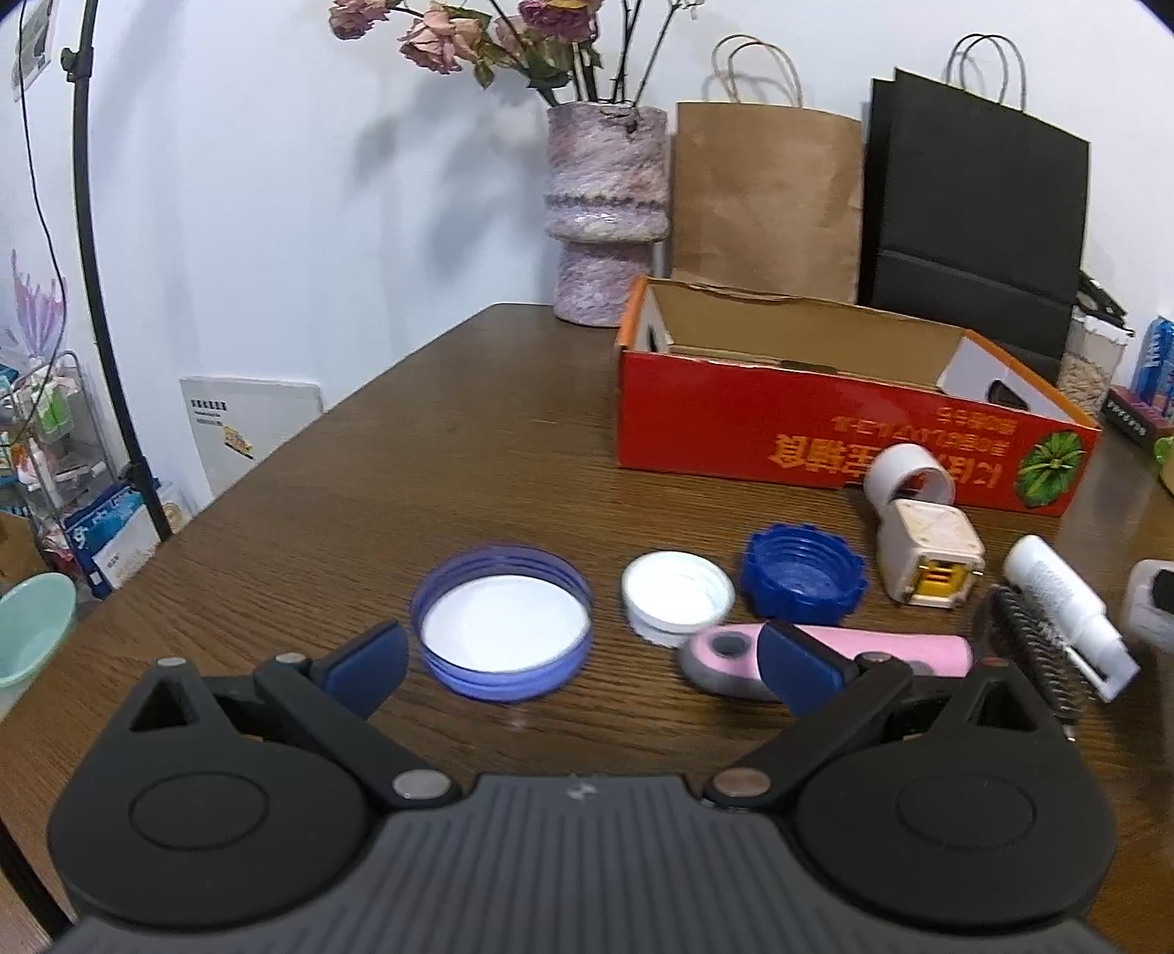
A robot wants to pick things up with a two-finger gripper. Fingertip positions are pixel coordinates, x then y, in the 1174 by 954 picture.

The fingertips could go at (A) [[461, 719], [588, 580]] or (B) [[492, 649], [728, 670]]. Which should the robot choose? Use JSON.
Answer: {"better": "A", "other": "finger_hits_object"}

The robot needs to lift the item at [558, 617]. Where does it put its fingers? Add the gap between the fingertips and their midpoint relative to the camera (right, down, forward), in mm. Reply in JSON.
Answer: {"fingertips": [[391, 633], [617, 650]], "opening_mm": 87, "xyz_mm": [-32, 57, 197]}

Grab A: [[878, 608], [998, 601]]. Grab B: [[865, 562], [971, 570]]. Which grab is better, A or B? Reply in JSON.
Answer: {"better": "B", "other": "slips"}

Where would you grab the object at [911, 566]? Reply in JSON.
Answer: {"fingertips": [[850, 572], [989, 578]]}

